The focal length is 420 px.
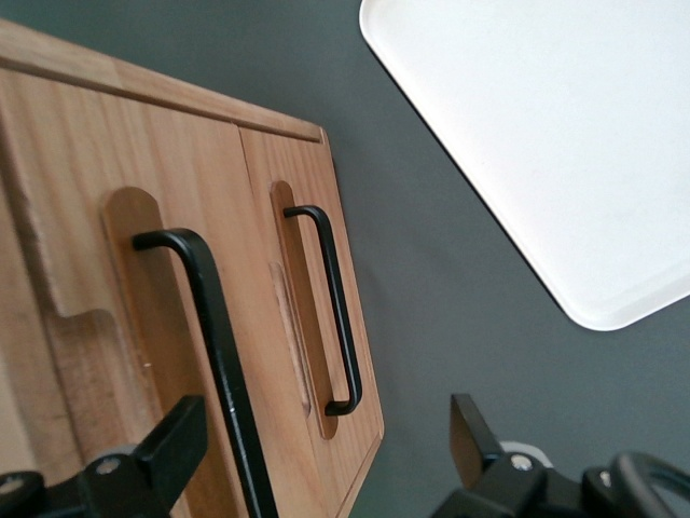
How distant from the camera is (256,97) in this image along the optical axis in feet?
1.469

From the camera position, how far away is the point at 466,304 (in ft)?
1.349

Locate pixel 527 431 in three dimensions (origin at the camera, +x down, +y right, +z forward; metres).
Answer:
(0.172, 0.178, 0.413)

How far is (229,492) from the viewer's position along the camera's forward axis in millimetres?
208

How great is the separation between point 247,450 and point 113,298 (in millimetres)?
85

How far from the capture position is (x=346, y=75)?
411 millimetres

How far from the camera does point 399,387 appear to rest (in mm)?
452

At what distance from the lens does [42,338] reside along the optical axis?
0.143 meters

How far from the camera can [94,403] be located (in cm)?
16.1

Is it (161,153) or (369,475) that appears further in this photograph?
(369,475)

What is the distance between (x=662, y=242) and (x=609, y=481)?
33.6 cm

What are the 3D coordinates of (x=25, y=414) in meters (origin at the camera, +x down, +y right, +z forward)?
(0.051, -0.107, 0.135)

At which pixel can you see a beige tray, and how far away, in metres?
(562, 141), 0.357 metres

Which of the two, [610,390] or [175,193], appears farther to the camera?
[610,390]

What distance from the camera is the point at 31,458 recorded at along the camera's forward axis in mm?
136

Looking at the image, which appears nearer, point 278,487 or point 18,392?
point 18,392

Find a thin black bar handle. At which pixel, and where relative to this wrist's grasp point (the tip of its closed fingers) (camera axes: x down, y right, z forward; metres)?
(216, 344), offset (-0.018, -0.046, 0.017)

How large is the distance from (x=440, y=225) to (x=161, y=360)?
0.292 m

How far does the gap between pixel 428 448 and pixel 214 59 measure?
48.9cm
